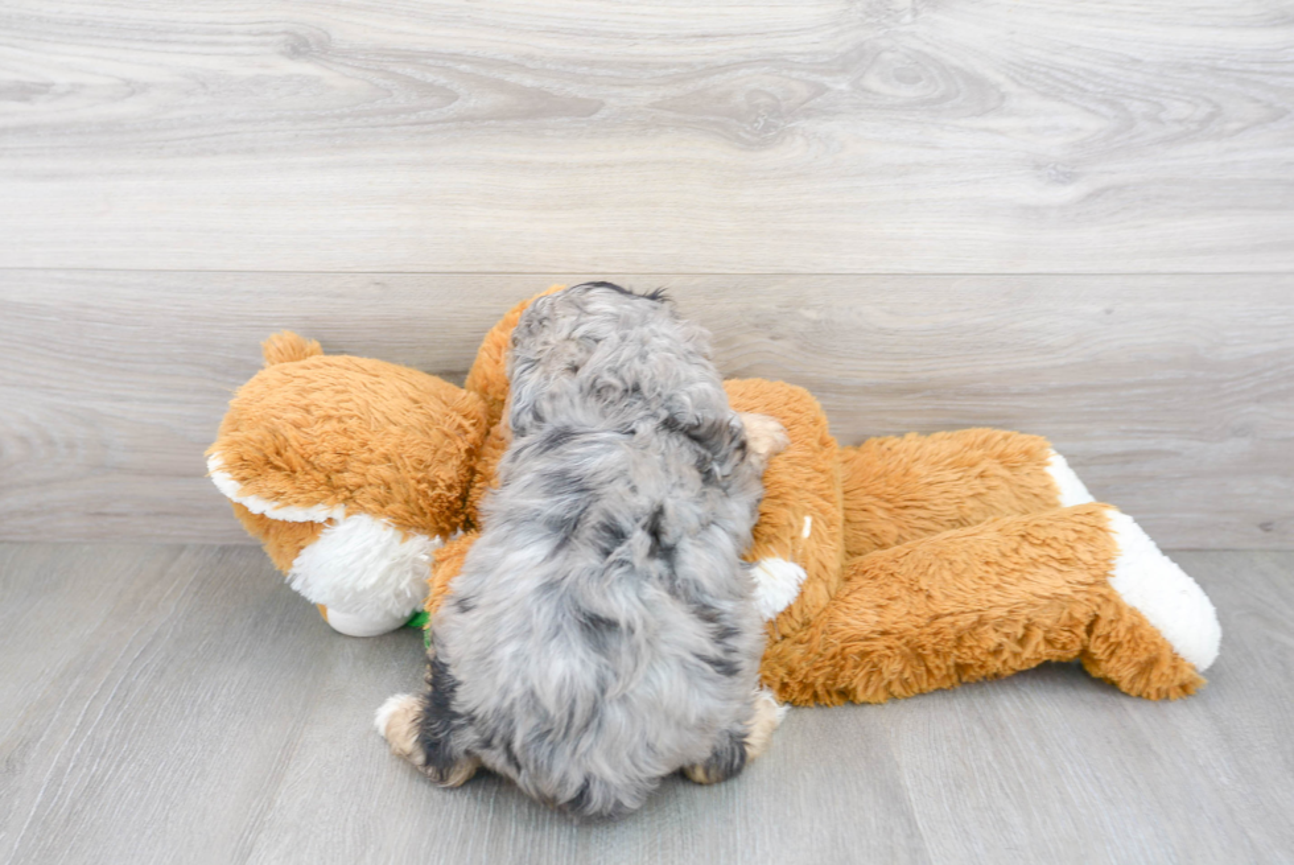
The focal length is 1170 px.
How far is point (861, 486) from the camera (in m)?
0.749
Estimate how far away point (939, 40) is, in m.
0.697
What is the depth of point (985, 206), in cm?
73.3
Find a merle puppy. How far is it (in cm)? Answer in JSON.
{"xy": [604, 572], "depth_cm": 55.5}
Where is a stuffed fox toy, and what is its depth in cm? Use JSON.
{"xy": [817, 548], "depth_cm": 66.5}
